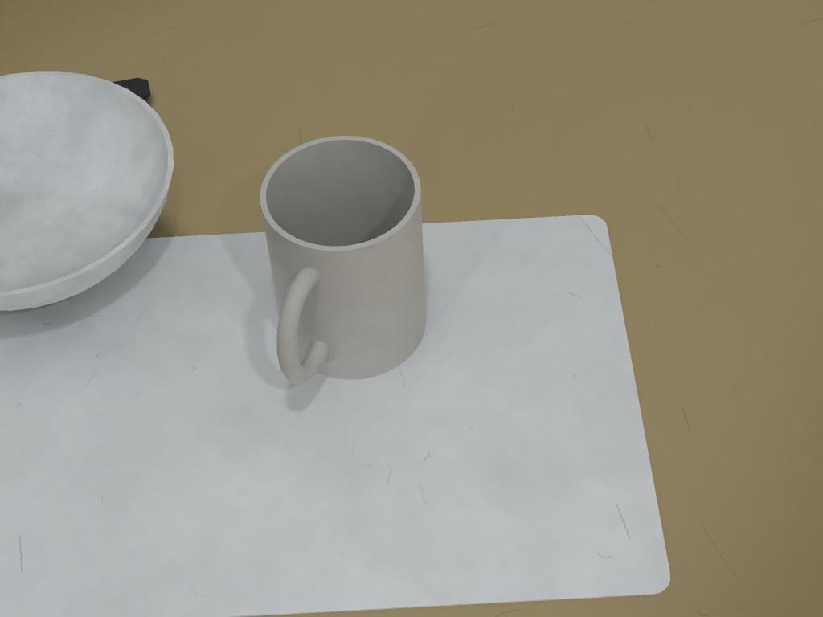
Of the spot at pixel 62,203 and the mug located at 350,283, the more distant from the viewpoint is the spot at pixel 62,203.
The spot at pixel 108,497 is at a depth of 27 in.
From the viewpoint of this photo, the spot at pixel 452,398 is 28 in away.
